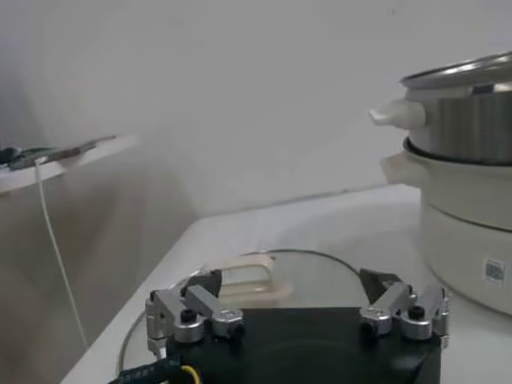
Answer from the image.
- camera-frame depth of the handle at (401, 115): 33 centimeters
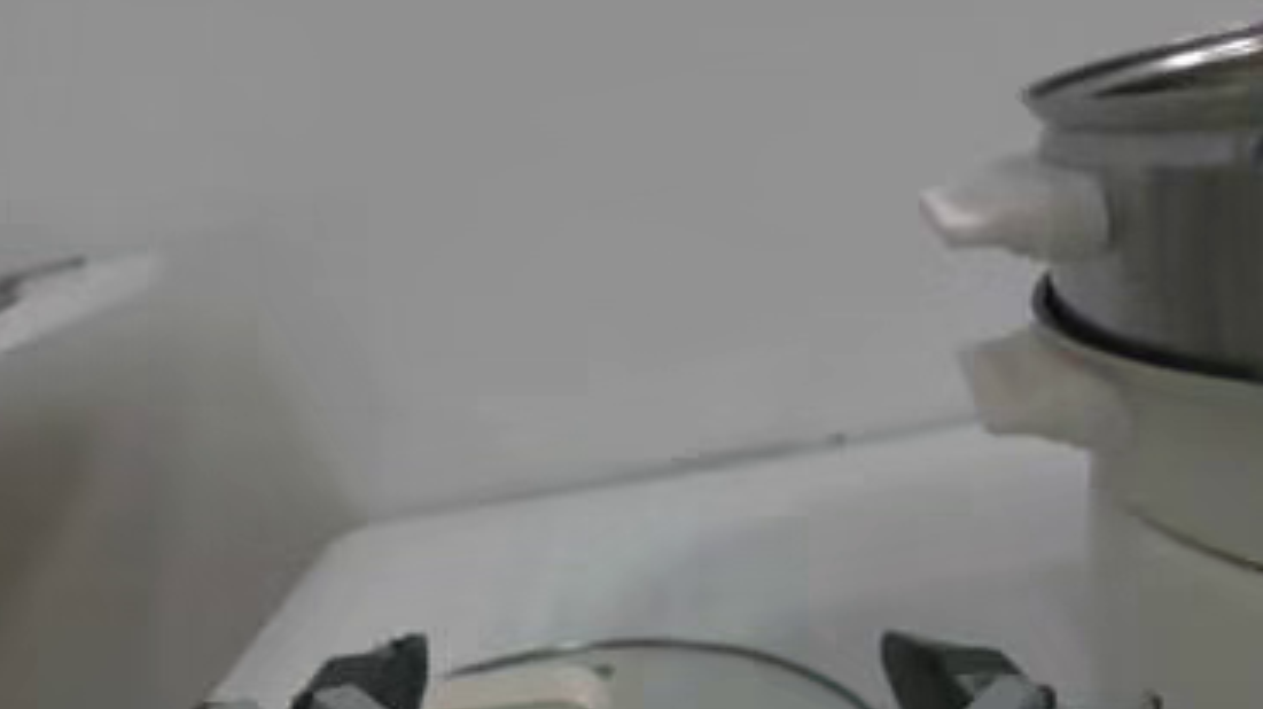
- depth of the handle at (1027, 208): 33 centimeters
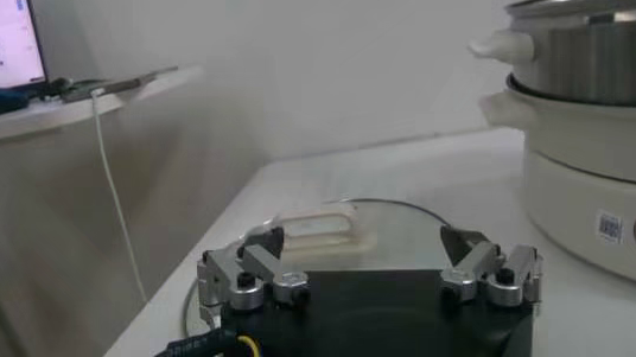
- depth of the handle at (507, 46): 32 centimeters
